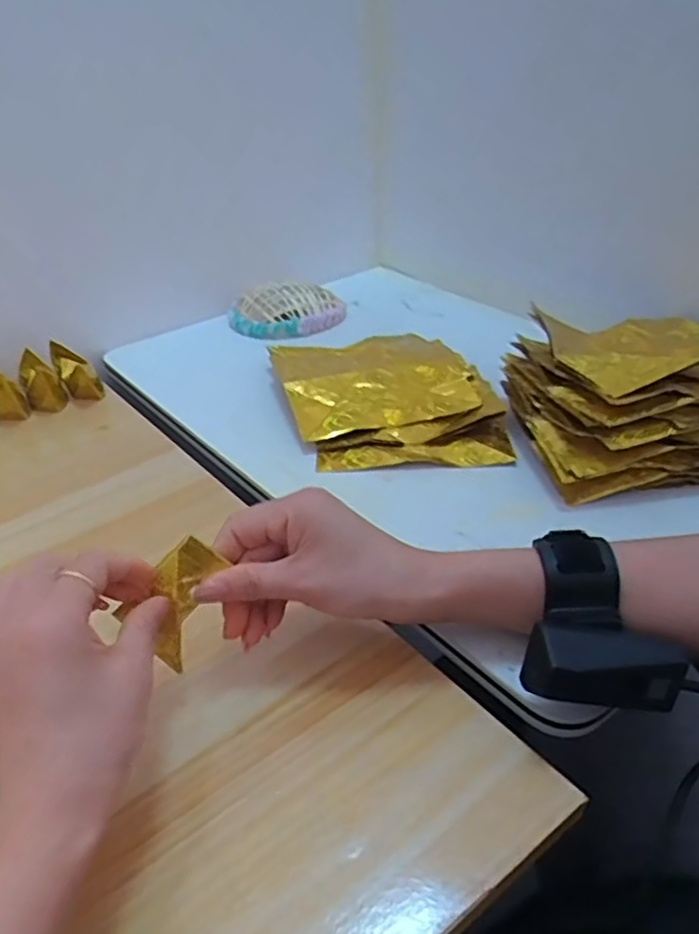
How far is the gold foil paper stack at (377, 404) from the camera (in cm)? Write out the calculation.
Edge pixels: (289, 410), (503, 402)
True span ≈ 18.6 cm
Apparent span = √((503 - 289)² + (410 - 402)²) = 214 px
Focal length ≈ 670 px
Distance from the camera = focal length · true span / apparent span = 670 · 18.6 / 214 = 58.2 cm
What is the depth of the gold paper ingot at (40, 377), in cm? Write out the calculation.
Edge pixels: (25, 348), (60, 411)
True span ≈ 6.7 cm
Apparent span = √((60 - 25)² + (411 - 348)²) = 72 px
Distance from the camera = focal length · true span / apparent span = 670 · 6.7 / 72 = 62.3 cm
